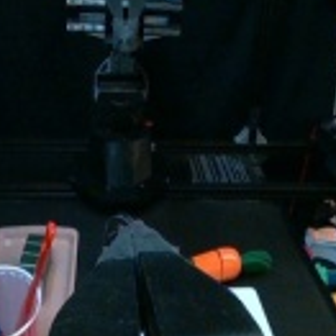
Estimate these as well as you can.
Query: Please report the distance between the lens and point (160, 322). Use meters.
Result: Around 0.088 m.
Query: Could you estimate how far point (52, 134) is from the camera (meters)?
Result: Around 0.825 m.
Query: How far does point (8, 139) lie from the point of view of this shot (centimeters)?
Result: Around 80.4 cm.
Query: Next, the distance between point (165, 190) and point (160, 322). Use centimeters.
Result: Around 62.1 cm.
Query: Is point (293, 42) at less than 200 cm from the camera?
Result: Yep.
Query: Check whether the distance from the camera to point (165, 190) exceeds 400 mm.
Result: Yep.
